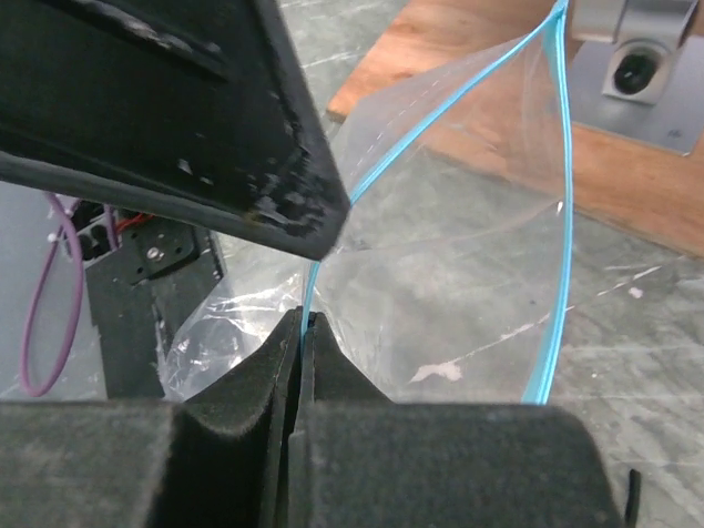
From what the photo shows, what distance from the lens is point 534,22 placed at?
1.342 feet

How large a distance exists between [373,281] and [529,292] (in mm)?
109

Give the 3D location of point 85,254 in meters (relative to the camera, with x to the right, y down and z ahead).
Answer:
(-0.255, -0.009, 0.445)

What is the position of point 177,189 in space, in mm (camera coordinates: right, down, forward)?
(-28, -12, 76)

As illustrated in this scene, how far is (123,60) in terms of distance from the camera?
6.7 cm

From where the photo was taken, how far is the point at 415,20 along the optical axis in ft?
1.473

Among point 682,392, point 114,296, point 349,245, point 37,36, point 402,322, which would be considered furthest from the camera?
point 114,296

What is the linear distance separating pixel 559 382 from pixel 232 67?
289mm

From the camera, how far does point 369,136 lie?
0.410 meters

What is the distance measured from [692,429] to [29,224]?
1.933ft

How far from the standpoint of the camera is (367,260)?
0.373 meters

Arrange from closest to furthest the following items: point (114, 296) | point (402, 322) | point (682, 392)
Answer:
1. point (682, 392)
2. point (402, 322)
3. point (114, 296)

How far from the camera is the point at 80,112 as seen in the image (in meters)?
0.066

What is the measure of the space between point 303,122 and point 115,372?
37.2 cm

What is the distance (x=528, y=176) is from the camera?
362mm

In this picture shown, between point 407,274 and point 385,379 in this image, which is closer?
point 385,379

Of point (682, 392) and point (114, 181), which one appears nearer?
point (114, 181)

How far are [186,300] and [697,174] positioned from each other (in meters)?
0.380

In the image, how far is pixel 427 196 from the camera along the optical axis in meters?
0.381

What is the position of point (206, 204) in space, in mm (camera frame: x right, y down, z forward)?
(-24, -10, 79)

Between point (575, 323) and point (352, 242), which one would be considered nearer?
point (575, 323)

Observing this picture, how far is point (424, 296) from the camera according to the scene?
1.141 ft

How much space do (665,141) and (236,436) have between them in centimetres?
37.8
